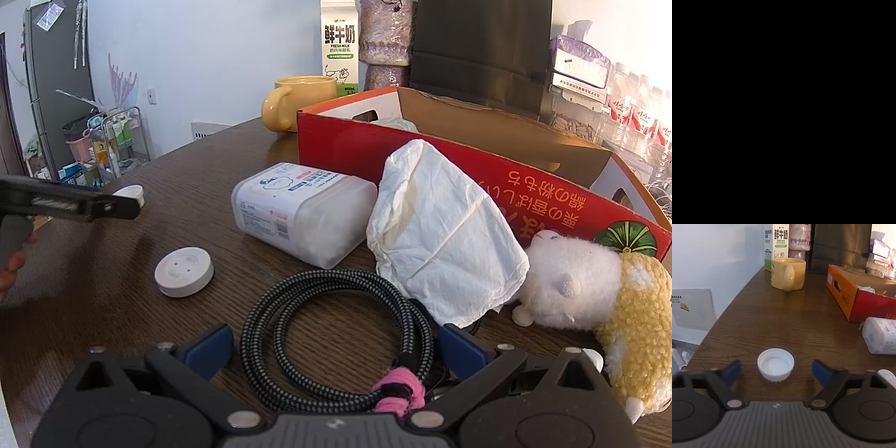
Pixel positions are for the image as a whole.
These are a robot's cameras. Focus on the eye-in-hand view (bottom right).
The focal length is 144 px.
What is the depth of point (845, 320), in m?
0.269
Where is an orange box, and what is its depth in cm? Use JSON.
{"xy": [841, 290], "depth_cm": 30.2}
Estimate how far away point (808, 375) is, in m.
0.163
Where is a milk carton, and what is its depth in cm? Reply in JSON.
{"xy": [776, 241], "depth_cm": 46.4}
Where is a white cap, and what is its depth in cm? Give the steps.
Position in the image: (775, 364)
Endpoints: (758, 356), (791, 372)
Span in pixels = sqrt((791 - 758)**2 + (372 - 356)**2) = 37 px
Actual span ~ 4.2 cm
Distance = focal length * actual span / span in pixels = 144 * 4.2 / 37 = 16.3 cm
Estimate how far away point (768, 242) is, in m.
0.483
